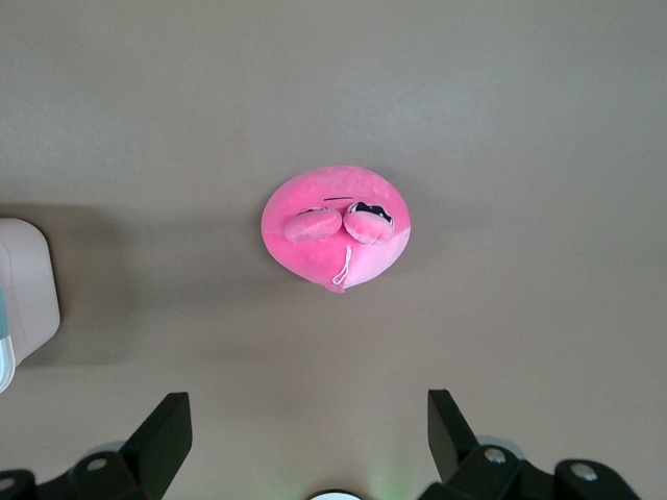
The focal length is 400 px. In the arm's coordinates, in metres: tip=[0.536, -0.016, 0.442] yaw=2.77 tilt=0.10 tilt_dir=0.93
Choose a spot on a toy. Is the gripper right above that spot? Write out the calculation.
Toy: at (336, 228)
Spot straight below the gripper: (330, 250)
Offset right in the picture ≈ 0.007 m
Offset up in the picture ≈ 0.027 m
Picture right, in the arm's axes = (cos(yaw), sin(yaw)) = (cos(2.77), sin(2.77)) = (-0.932, 0.363)
Picture up, in the arm's axes = (-sin(yaw), cos(yaw)) = (-0.363, -0.932)
Move = offset right × picture right + offset up × picture up = 0.007 × (-0.932, 0.363) + 0.027 × (-0.363, -0.932) = (-0.016, -0.023) m
Goal = tip + move = (0.536, -0.016) + (-0.016, -0.023) = (0.520, -0.039) m
Distance to move = √((-0.016)² + (-0.023)²) = 0.028 m
Lined up (within 0.02 m)? 0.028 ≥ 0.02, so no
